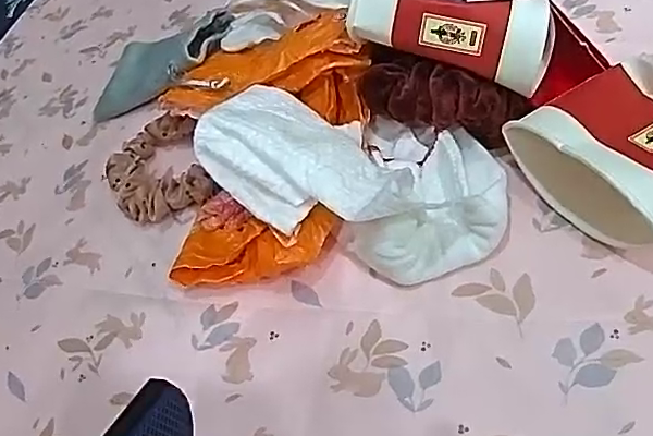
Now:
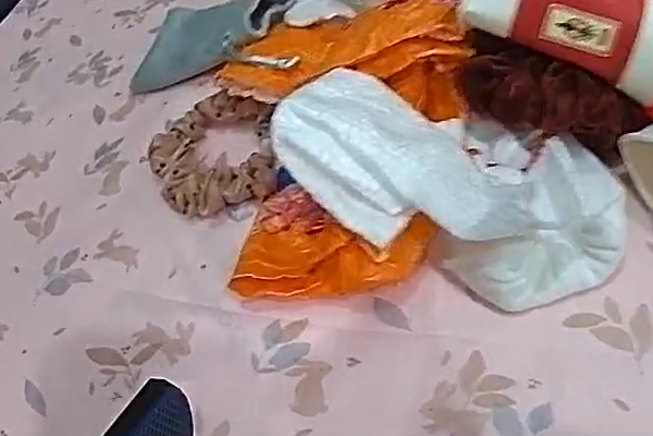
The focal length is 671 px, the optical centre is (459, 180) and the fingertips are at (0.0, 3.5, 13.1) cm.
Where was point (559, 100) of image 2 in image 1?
[442, 98]
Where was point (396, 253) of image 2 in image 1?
[303, 239]
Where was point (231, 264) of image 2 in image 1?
[173, 259]
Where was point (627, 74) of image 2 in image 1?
[501, 69]
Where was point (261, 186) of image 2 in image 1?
[199, 193]
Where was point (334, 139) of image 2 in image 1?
[244, 144]
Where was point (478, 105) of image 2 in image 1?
[378, 108]
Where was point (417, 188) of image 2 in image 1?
[311, 180]
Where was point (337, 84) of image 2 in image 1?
[252, 98]
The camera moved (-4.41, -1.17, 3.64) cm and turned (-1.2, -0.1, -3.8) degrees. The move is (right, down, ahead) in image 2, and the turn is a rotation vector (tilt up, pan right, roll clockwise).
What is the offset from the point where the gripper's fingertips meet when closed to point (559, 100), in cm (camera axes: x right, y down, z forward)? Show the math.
Match in image 1: (442, 98)
Lens distortion: small
Corrected for the turn = (442, 98) rotated by (1.2, 0.1, 3.8) degrees = (449, 83)
Parallax in x = 449 - 559 = -110 px
Pixels from centre = 449 - 459 = -10 px
Depth = (focal length × move right - pixels from centre × move ahead) / parallax = (671 × (-4.41) - (-10) × 3.64) / (-110) = (-2959.11 - (-36.4)) / (-110) = -2922.71 / (-110) = 26.6 cm
Right of the camera = (x - centre x) × depth / focal length = (559 - 459) × 26.6 / 671 = 4.0 cm
Down from the camera = (y - centre y) × depth / focal length = (100 - 180) × 26.6 / 671 = -3.2 cm
From the fingertips = (right, down, depth) - fingertips = (4.0, -3.2, 26.6) - (0.0, 3.5, 13.1) = (4.0, -6.7, 13.5) cm
Between the fingers? no
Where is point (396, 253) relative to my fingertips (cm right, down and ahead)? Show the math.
Match in image 1: (303, 239)
Lens distortion: small
Corrected for the turn = (303, 239) rotated by (1.2, 0.1, 3.8) degrees = (301, 214)
Parallax in x = 301 - 396 = -95 px
Pixels from centre = 301 - 459 = -158 px
Depth = (focal length × move right - pixels from centre × move ahead) / parallax = (671 × (-4.41) - (-158) × 3.64) / (-95) = (-2959.11 - (-575.12)) / (-95) = -2383.99 / (-95) = 25.1 cm
Right of the camera = (x - centre x) × depth / focal length = (396 - 459) × 25.1 / 671 = -2.4 cm
Down from the camera = (y - centre y) × depth / focal length = (253 - 180) × 25.1 / 671 = 2.7 cm
From the fingertips = (right, down, depth) - fingertips = (-2.4, 2.7, 25.1) - (0.0, 3.5, 13.1) = (-2.4, -0.8, 12.0) cm
Between the fingers? no
